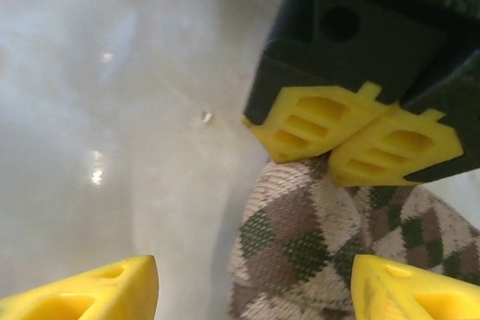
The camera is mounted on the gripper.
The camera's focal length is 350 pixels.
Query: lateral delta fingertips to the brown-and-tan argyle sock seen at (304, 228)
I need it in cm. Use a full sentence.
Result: Relative to the jaws, the side-to-side position of the brown-and-tan argyle sock seen at (304, 228) is 1.4 centimetres to the right.
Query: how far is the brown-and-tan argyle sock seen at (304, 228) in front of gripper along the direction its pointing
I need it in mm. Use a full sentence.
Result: Ignoring sideways offset, the brown-and-tan argyle sock seen at (304, 228) is ahead of the fingertips along the approach axis by 10 millimetres.
